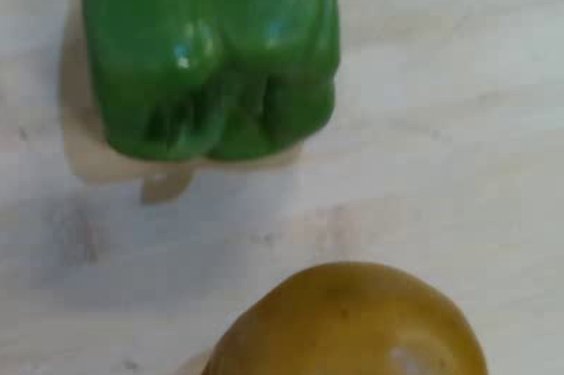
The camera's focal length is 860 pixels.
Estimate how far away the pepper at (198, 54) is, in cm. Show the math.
Real size ≈ 6.4 cm
Edges: (87, 54), (339, 54)
Apparent size = 339 − 87 = 252 px
Depth = focal length × real size / apparent size = 860 × 6.4 / 252 = 21.8 cm
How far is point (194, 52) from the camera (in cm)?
21.3
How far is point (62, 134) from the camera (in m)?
0.27
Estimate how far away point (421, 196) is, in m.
0.27
